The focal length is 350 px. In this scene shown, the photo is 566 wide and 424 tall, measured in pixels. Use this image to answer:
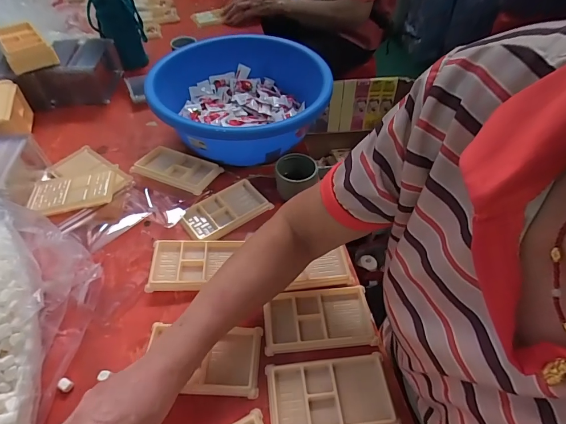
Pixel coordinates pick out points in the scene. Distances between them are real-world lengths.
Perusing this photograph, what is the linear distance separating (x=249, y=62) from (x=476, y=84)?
58.0 centimetres

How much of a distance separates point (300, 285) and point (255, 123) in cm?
36.4

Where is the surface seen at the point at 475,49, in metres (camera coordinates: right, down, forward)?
(0.137, -0.116, 0.247)

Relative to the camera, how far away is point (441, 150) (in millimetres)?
256

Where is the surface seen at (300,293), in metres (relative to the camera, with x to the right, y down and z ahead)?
(0.024, 0.110, 0.472)

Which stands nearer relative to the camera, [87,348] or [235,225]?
[87,348]

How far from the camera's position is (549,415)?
0.201 meters

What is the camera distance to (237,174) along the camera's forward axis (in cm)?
61.8

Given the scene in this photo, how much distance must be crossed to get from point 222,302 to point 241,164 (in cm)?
31.5

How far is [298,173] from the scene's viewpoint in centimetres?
58.7

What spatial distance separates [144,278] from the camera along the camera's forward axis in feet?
1.579

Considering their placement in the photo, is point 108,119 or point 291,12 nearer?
point 108,119

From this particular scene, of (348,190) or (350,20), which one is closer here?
(348,190)

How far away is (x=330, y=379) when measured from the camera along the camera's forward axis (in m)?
0.404

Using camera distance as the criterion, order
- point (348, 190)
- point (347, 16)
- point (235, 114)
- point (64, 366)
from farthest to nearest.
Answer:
point (347, 16) > point (235, 114) > point (64, 366) > point (348, 190)

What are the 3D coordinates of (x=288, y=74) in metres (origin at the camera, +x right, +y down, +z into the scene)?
(0.011, -0.283, 0.716)

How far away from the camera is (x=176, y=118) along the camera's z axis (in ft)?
1.734

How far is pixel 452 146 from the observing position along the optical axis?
250 millimetres

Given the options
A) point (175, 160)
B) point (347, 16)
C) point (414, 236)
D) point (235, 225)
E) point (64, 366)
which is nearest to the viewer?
point (414, 236)

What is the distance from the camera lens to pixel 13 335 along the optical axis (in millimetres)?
372

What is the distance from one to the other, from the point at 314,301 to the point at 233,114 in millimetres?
418

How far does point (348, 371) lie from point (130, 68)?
2.714 feet

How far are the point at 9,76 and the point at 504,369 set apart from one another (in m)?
0.886
